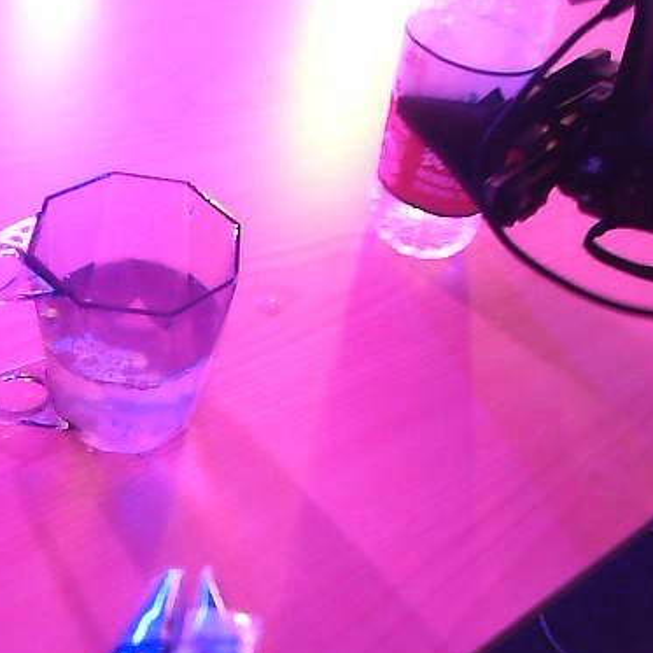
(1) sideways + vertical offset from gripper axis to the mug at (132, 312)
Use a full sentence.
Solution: Aligning the claw with the mug at (132, 312) in the gripper's frame takes 4.0 cm left and 6.3 cm down.
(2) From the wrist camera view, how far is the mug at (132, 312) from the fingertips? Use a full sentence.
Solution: The gap between the jaw tips and the mug at (132, 312) is about 18.9 cm.
